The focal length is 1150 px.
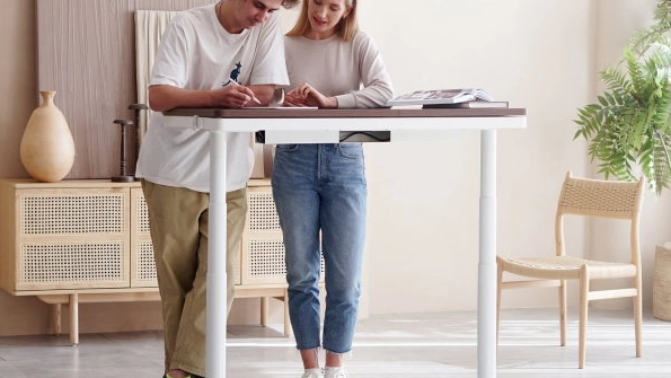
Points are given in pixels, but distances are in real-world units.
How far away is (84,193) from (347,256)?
1.63 m

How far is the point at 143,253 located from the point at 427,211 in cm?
170

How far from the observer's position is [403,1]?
5.96m

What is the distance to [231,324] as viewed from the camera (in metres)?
5.64

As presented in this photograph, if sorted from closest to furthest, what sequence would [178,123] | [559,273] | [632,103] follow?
[178,123]
[559,273]
[632,103]

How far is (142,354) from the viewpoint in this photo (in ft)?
15.9

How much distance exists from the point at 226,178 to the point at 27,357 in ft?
5.44

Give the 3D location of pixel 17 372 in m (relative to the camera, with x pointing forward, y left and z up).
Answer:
(4.43, 1.23, -0.71)

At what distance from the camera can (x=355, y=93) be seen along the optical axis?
367 cm

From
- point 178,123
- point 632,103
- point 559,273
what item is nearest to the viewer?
point 178,123

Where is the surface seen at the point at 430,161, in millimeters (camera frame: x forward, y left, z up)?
(6077, -499, 143)

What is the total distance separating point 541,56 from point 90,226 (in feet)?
8.80

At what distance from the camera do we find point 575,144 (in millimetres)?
6376

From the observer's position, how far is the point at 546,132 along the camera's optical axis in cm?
630

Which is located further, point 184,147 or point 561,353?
point 561,353

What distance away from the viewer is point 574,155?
20.9 ft

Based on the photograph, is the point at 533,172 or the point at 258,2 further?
the point at 533,172

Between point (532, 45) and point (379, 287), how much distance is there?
1.55m

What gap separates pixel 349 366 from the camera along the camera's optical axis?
15.3 feet

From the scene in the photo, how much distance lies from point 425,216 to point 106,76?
1878mm

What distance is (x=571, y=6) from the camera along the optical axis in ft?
20.7

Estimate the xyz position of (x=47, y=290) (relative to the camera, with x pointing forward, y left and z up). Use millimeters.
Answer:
(4947, 1243, -439)

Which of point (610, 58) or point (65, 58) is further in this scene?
point (610, 58)
